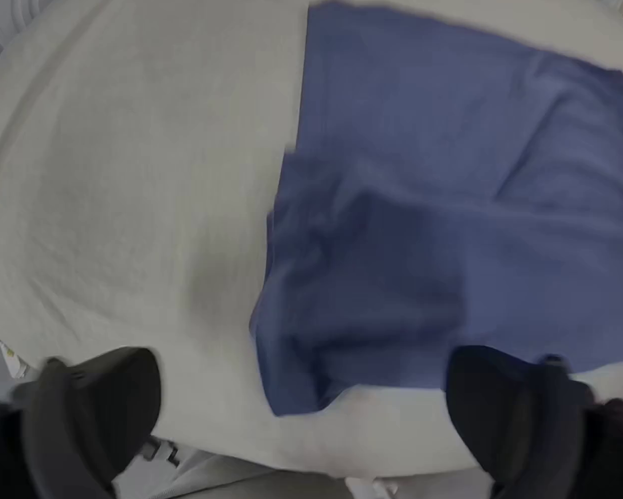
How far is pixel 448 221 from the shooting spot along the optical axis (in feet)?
0.602

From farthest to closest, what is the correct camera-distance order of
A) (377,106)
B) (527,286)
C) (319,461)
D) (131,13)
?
(131,13) → (377,106) → (527,286) → (319,461)

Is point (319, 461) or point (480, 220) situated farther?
point (480, 220)

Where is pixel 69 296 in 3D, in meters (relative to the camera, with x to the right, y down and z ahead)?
(-0.198, 0.046, 0.177)

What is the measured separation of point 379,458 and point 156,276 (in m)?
0.190

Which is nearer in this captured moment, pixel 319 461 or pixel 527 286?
pixel 319 461

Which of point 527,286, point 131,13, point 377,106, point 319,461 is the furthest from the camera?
point 131,13

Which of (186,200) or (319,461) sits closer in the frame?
(319,461)

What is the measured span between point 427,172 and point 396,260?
7.1cm

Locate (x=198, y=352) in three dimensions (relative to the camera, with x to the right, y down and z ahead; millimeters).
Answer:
(-70, 67, 166)

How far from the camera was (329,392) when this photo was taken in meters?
0.161

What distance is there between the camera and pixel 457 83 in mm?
215

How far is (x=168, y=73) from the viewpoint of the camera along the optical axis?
8.71 inches

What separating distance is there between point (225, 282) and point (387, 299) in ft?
0.333

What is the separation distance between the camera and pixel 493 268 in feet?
0.582

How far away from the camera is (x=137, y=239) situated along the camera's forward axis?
182mm

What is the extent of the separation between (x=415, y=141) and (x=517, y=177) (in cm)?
9.7

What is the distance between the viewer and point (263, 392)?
16.2cm

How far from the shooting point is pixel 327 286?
173mm

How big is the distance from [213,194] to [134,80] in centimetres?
18.0

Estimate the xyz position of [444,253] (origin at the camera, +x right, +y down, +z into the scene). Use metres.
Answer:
(0.089, 0.004, 0.179)

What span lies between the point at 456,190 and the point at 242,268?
16.0cm

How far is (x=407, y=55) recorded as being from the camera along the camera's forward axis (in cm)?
22.3
